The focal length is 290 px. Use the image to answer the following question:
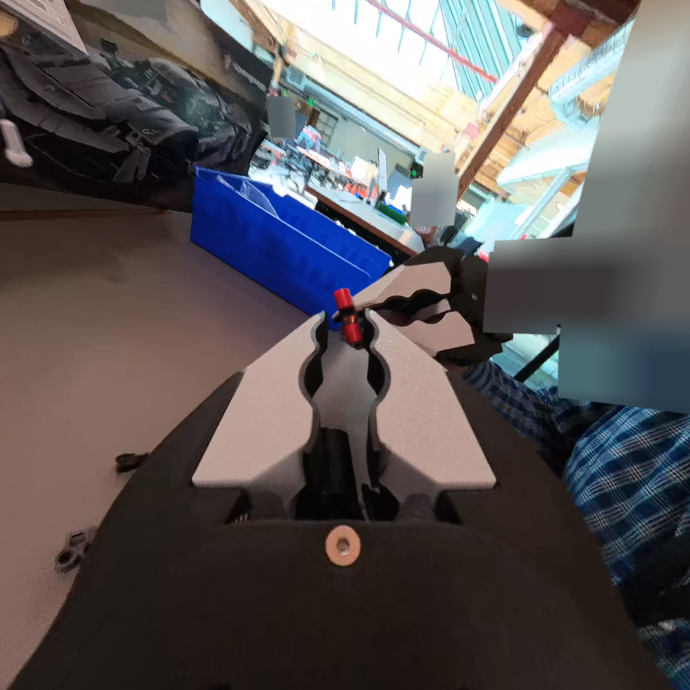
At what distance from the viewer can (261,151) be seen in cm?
311.0

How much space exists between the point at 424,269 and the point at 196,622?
0.198 meters

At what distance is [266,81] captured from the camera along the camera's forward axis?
1.578 ft

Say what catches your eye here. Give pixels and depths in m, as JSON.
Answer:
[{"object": "blue bin", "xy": [283, 239], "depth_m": 0.390}]

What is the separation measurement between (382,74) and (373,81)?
26.1cm

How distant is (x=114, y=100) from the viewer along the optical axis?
359mm

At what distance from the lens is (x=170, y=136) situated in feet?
1.401

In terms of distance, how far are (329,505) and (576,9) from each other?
4.688 m

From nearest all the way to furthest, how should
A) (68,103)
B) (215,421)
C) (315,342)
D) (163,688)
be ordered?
1. (163,688)
2. (215,421)
3. (315,342)
4. (68,103)

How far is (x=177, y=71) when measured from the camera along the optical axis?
385 millimetres

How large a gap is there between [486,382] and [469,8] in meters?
5.424

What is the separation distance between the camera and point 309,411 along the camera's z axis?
79mm

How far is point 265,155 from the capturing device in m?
3.194

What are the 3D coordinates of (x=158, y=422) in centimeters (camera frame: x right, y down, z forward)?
(-13.0, 5.4, 20.1)

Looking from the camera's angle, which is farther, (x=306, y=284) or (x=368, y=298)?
(x=306, y=284)

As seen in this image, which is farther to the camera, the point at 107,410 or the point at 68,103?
the point at 68,103

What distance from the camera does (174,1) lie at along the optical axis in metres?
0.344

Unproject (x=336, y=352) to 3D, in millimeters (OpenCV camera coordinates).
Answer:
(-11, 10, 389)
